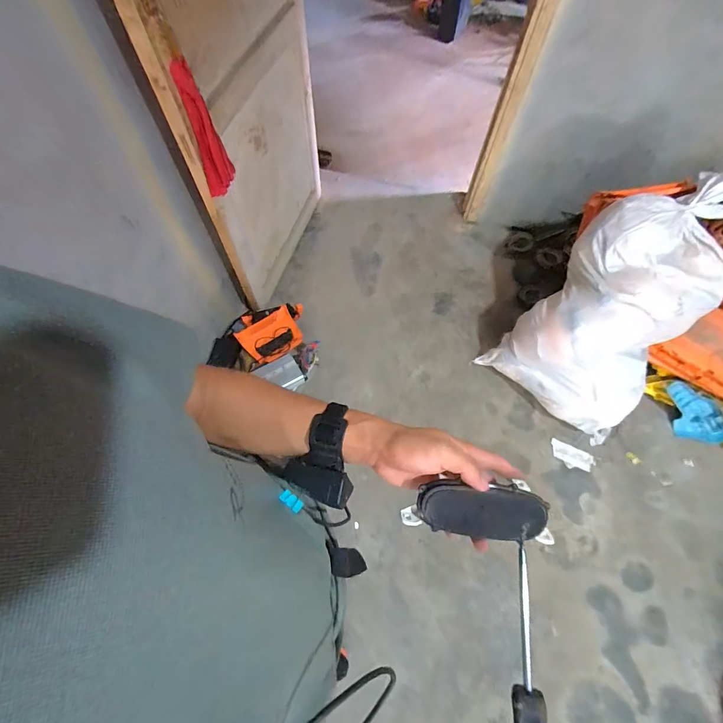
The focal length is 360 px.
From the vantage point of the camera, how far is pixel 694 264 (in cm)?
107.0

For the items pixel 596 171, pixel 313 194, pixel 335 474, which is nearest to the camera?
pixel 335 474

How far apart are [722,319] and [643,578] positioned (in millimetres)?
957

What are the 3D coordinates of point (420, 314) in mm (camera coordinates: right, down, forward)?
(280, -222, 1694)

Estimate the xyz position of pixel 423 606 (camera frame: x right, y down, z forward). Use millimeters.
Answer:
(208, 826, 1208)

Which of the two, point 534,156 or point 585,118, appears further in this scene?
point 534,156

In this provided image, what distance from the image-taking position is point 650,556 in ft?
4.07

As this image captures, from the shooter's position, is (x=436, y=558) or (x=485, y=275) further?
(x=485, y=275)

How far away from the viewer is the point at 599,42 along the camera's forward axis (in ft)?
3.73

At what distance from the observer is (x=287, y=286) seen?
1.80 m

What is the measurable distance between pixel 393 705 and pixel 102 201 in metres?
1.71

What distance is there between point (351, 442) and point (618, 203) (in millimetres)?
1271

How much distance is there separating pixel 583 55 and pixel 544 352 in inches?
38.38

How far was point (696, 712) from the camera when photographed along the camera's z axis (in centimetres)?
110.0

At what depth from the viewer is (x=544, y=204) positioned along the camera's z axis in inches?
64.90

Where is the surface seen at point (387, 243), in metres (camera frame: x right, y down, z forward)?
(0.133, -0.609, 1.856)

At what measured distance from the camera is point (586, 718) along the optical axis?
1.08m

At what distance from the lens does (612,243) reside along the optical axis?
3.592ft

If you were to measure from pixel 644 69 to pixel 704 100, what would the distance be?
0.816 ft

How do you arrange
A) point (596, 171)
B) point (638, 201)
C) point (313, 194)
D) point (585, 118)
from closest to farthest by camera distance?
point (638, 201) < point (585, 118) < point (596, 171) < point (313, 194)

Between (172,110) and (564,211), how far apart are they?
62.16 inches

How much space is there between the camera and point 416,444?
0.34 m
